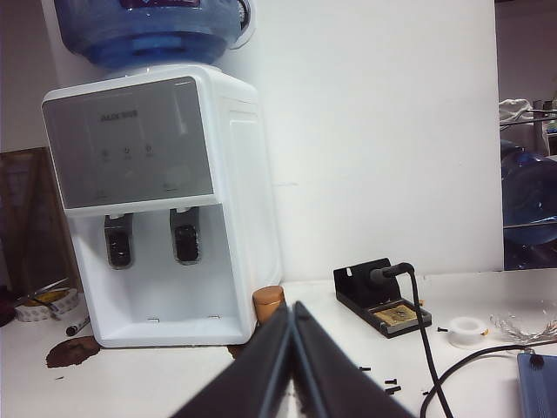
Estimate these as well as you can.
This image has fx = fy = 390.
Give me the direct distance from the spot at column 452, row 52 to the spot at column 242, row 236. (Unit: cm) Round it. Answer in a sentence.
distance from the spot at column 452, row 52 to the spot at column 242, row 236 is roughly 47 cm
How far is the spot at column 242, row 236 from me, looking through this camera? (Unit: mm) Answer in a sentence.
From the lens, the spot at column 242, row 236 is about 563 mm away.
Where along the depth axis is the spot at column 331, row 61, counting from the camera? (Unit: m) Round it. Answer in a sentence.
The spot at column 331, row 61 has a depth from the camera of 0.70 m.
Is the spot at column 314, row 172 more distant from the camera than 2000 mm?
no
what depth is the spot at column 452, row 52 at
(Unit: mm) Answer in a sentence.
The distance from the camera to the spot at column 452, row 52 is 674 mm.
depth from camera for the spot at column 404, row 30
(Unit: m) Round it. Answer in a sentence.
The distance from the camera to the spot at column 404, row 30 is 0.68 m.
